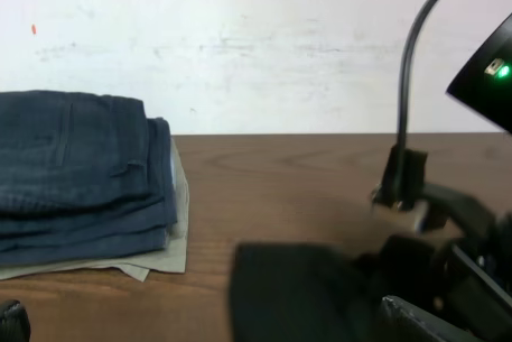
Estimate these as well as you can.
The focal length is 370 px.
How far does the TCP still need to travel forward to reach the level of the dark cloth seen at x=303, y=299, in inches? Approximately 6.5 in.
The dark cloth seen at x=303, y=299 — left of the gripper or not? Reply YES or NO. NO.
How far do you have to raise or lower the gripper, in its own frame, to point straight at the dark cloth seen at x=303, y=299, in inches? Down by 5.9 in.
